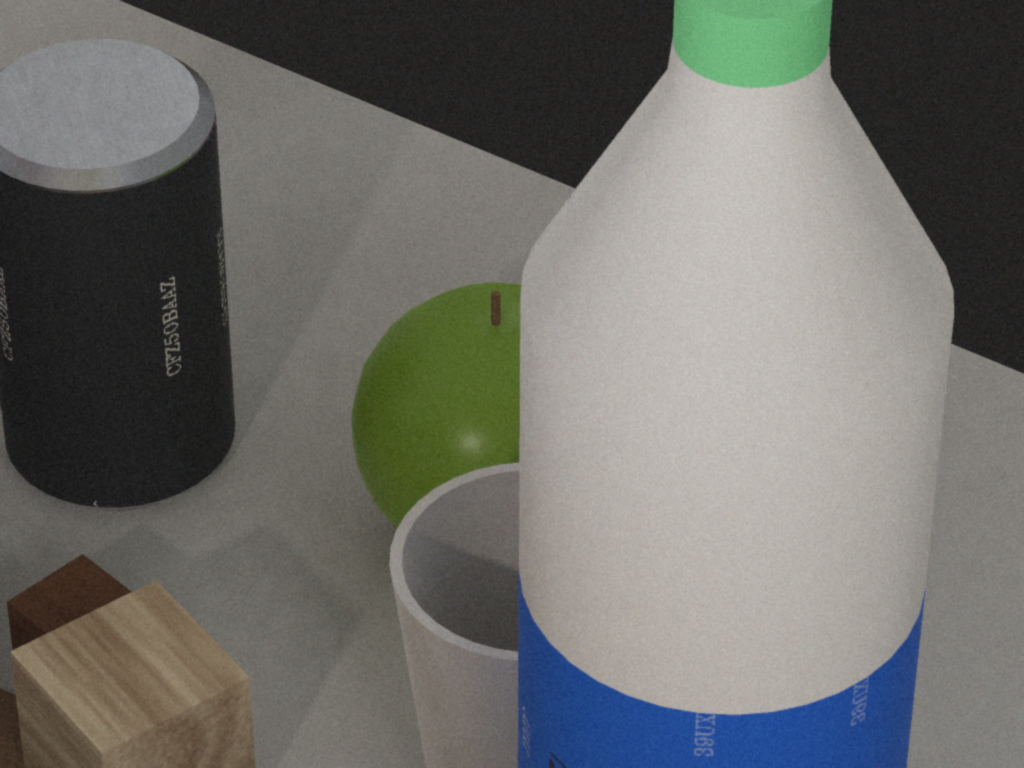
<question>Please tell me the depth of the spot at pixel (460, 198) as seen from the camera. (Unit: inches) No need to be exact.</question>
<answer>about 45 inches</answer>
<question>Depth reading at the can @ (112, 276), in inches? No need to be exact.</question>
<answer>about 39 inches</answer>
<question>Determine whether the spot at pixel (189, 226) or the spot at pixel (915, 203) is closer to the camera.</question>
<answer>the spot at pixel (189, 226)</answer>
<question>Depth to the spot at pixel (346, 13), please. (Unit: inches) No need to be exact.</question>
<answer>about 97 inches</answer>
